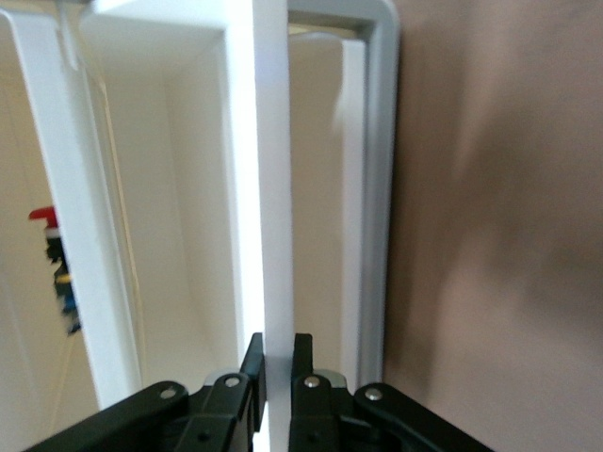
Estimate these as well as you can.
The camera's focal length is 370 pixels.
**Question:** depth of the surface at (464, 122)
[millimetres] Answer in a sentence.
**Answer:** Along the camera's viewing axis, the surface at (464, 122) is 156 mm out.

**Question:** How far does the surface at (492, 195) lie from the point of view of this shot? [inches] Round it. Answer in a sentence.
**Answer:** The distance between the lens and the surface at (492, 195) is 6 in.

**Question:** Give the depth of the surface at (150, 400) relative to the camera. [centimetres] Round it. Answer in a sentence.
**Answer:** The surface at (150, 400) has a depth from the camera of 11 cm.

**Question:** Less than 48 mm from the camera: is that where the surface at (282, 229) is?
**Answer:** No.

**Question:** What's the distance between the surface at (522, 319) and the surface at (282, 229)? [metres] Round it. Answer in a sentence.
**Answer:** The segment joining the surface at (522, 319) and the surface at (282, 229) has a length of 0.10 m.

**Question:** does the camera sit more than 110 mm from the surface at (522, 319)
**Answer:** Yes.

